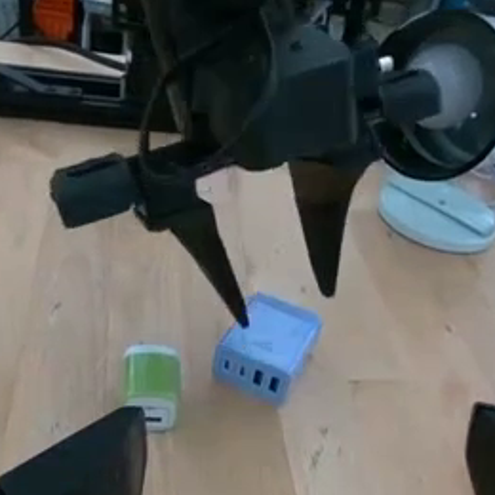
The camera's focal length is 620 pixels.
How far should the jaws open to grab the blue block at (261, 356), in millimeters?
Just about 45 millimeters.
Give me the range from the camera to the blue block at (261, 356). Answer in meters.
Looks like 0.325 meters.
